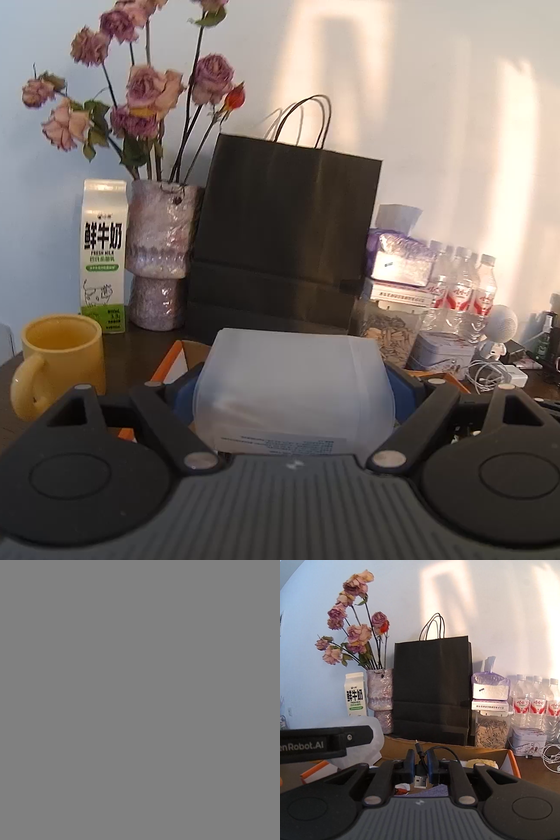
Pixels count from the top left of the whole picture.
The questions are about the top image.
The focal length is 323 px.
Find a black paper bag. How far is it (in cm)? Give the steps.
Position in the image: (285, 233)
Opposite edges: (195, 234), (365, 262)
Span in the image = √((365 − 195)² + (262 − 234)²) = 172 px
Real span ≈ 25.7 cm
Distance from the camera = focal length × real span / span in the image = 323 × 25.7 / 172 = 48.3 cm
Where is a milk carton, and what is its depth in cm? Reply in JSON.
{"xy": [104, 254], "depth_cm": 40.7}
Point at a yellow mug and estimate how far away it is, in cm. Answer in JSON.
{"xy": [61, 362], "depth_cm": 23.6}
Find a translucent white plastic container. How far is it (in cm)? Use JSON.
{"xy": [294, 387], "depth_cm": 11.7}
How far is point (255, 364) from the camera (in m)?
0.126
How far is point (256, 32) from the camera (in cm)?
47.3
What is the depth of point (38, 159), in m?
0.507
